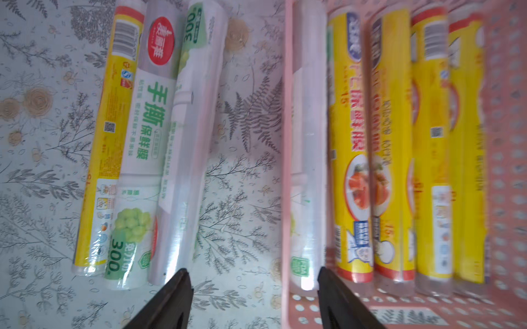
If a cursor moved straight across the picture from left to right, would it pass the paler white roll @ (190,136) before the loose yellow roll @ (106,142)? Answer: No
If the image were flipped left-to-right, on which side of the paler white roll @ (190,136) would the loose yellow roll @ (106,142) be, right or left? Answer: Right
